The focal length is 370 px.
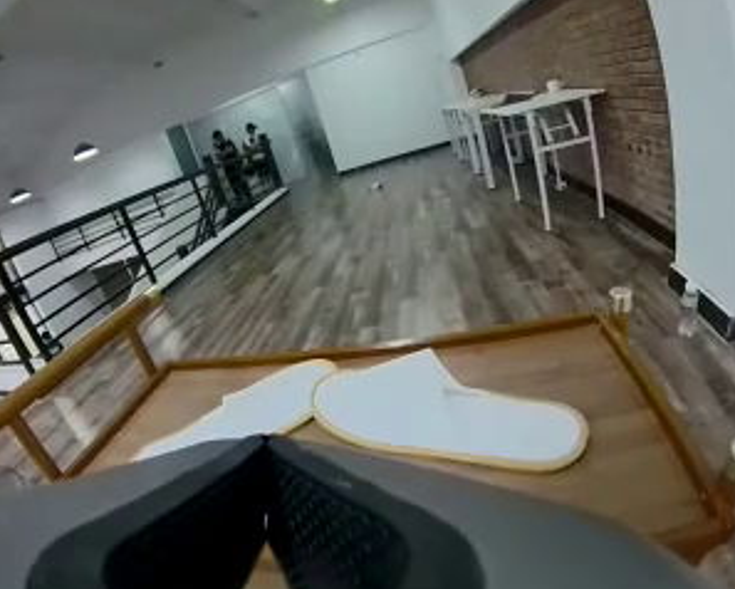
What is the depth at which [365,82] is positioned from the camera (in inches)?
208.85

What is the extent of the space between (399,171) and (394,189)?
1.193m

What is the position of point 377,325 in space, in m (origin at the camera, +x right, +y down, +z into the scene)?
(0.050, 0.153, 1.882)

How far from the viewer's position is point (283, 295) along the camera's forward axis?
252.4 cm

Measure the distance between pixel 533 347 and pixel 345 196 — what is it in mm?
4804

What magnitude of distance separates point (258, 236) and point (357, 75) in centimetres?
303.9

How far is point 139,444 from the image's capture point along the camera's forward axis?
420 mm

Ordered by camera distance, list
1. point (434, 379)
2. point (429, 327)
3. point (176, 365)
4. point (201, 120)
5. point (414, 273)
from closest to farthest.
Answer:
point (434, 379) < point (176, 365) < point (429, 327) < point (414, 273) < point (201, 120)

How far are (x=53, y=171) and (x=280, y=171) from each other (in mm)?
3738

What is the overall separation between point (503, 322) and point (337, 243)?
1907mm

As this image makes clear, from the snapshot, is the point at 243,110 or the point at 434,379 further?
the point at 243,110

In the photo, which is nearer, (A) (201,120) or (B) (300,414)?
(B) (300,414)

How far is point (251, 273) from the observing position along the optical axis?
3162 millimetres

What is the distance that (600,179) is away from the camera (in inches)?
84.94

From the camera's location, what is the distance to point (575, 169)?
272.8cm

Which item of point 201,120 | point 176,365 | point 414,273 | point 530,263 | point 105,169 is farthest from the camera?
point 201,120

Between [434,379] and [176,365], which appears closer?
[434,379]

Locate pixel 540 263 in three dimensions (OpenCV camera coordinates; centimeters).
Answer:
(92.1, -15.1, 199.6)

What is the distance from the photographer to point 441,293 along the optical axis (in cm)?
201.8

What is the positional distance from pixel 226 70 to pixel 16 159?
377.2 cm

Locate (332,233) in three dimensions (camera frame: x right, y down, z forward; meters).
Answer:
(-0.321, -0.577, 3.565)

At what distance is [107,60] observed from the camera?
3889 millimetres

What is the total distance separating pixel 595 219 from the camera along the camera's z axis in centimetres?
227.8
